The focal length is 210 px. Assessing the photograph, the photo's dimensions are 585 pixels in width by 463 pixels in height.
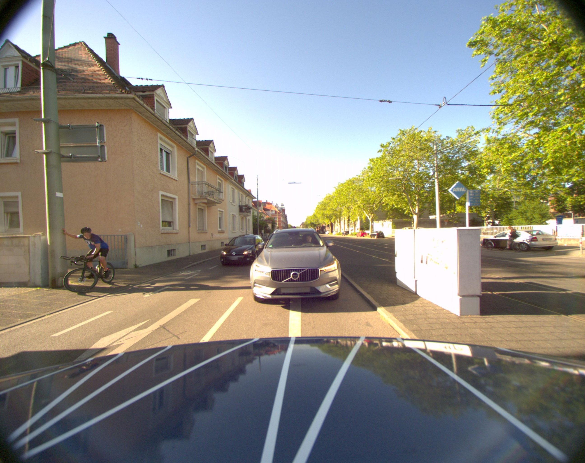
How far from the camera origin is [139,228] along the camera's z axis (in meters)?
9.59

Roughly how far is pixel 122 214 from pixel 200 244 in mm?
6645

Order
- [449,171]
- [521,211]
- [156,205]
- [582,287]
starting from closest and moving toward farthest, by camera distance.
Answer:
[582,287] < [156,205] < [521,211] < [449,171]

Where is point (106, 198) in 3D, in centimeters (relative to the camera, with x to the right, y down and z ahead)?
(-837, -156, 919)

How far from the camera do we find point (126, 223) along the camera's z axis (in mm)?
9253

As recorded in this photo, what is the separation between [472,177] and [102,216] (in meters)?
33.7

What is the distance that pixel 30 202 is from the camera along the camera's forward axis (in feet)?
30.3

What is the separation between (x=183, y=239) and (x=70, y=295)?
798cm

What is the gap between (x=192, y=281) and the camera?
293 inches

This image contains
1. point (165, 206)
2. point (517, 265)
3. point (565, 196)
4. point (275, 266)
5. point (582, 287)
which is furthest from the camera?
point (565, 196)

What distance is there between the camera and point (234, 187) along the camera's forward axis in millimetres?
24613

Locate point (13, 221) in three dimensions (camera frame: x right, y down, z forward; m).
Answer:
(-13.23, -0.59, 9.70)

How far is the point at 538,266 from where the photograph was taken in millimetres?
7755

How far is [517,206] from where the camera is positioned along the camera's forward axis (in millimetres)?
23782

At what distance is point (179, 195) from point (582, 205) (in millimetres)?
64379

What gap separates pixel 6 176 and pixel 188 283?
10331mm

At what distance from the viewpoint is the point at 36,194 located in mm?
9196

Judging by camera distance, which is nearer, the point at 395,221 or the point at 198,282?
the point at 198,282

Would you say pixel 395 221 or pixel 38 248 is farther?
pixel 395 221

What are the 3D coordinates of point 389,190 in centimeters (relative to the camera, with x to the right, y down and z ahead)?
(1352, -618, 2904)

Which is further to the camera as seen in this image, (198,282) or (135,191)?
(135,191)

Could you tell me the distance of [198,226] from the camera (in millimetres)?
15803

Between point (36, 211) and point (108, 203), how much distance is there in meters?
3.28
